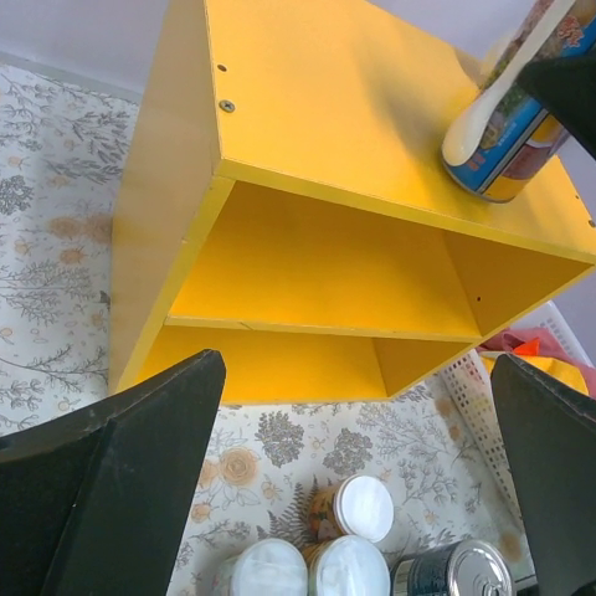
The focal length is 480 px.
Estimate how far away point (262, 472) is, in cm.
51.5
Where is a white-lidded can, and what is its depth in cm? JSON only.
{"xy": [271, 568], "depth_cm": 40.8}
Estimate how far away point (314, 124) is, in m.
0.278
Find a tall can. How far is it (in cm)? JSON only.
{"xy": [519, 139], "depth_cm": 28.3}
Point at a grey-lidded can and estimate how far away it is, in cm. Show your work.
Location: (467, 568)
Opposite edges: (395, 568), (507, 568)
Apparent size = 507 − 395 = 112 px
Real size ≈ 11.8 cm
Depth = focal length × real size ÷ apparent size = 480 × 11.8 ÷ 112 = 50.6 cm
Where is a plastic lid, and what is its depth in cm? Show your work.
Location: (365, 508)
Opposite edges: (356, 534), (376, 478)
Apparent size = √((376 − 356)² + (534 − 478)²) = 59 px
Real size ≈ 5.8 cm
Depth = focal length × real size ÷ apparent size = 480 × 5.8 ÷ 59 = 47.2 cm
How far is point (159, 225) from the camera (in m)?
0.329
